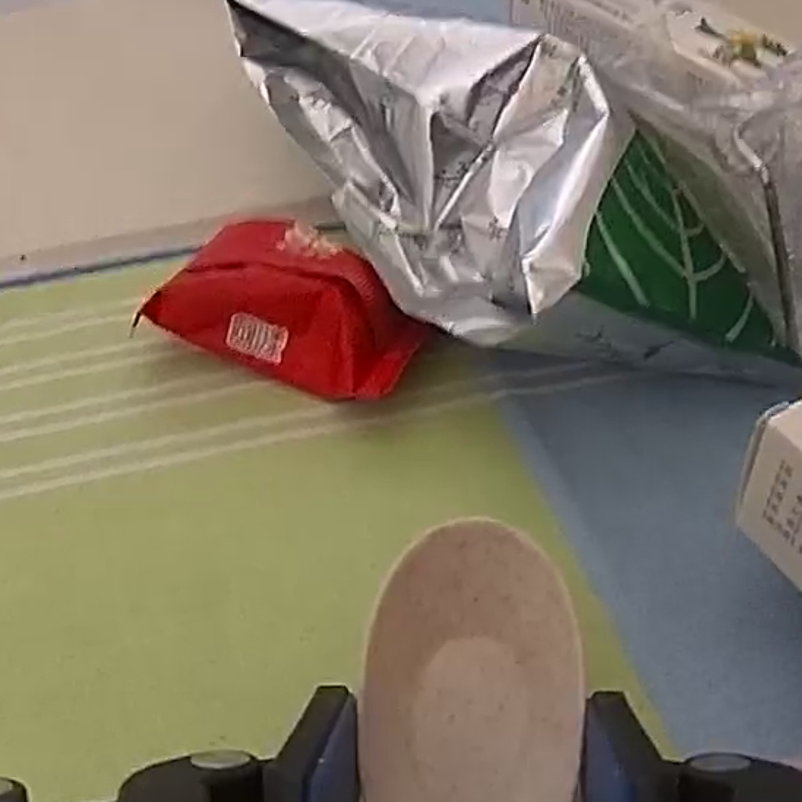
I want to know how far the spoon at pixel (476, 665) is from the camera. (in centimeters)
15.9 centimeters, roughly.

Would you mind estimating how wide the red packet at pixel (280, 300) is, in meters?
Roughly 0.033 meters.

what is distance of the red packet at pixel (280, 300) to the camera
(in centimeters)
Estimated at 23.1 centimeters.

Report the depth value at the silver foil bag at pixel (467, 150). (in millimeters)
I'd estimate 247 millimeters.

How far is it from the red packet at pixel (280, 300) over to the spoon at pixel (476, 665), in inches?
About 4.1 inches, straight-line.

